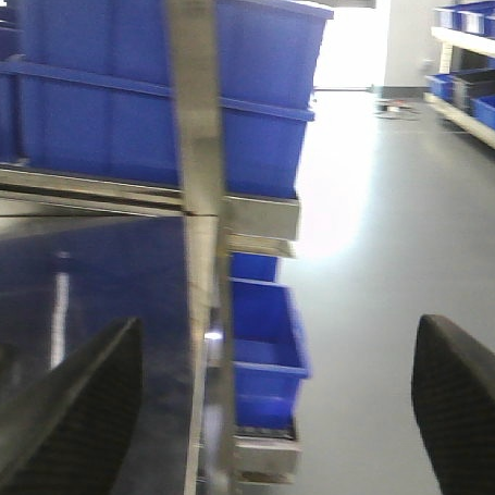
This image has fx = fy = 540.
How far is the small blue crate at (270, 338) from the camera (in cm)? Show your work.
Physical span ≈ 34.8 cm
Opposite edges: (269, 283), (273, 428)
Apparent span = √((273 − 269)² + (428 − 283)²) = 145 px
Depth = focal length × physical span ÷ apparent span = 540 × 34.8 ÷ 145 = 129.6 cm
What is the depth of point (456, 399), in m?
0.10
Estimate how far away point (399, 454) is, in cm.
143.4
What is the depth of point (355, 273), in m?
2.25
